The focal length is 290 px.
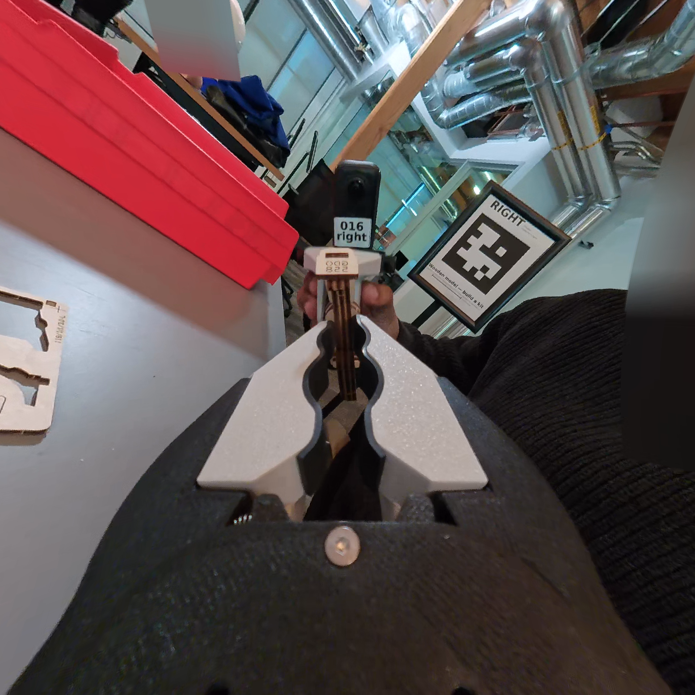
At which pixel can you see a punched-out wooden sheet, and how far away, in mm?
(22, 361), 139 mm

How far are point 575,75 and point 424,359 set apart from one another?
2.650m

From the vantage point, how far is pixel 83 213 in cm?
25.9

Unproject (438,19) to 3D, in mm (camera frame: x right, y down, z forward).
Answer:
(933, -3372, 3000)

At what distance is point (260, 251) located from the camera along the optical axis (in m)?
0.358

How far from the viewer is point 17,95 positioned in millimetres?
249

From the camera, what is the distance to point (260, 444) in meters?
0.072

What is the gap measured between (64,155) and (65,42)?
87mm

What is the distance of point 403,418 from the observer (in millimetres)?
80

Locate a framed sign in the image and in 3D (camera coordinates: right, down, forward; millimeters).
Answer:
(489, 256), at (369, -238, 760)

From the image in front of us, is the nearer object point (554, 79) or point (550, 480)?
point (550, 480)

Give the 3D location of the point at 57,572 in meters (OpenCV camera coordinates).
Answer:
(-0.101, 0.078, 0.102)

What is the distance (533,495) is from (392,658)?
0.042 meters

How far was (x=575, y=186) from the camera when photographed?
2581 mm

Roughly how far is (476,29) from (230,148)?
7.480 ft

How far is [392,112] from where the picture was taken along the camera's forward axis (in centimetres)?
240.7

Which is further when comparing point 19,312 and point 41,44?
point 41,44

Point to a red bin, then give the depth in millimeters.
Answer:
[131, 131], 273 millimeters

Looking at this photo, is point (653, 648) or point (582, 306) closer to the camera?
point (653, 648)

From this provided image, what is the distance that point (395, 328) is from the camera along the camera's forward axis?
344 mm
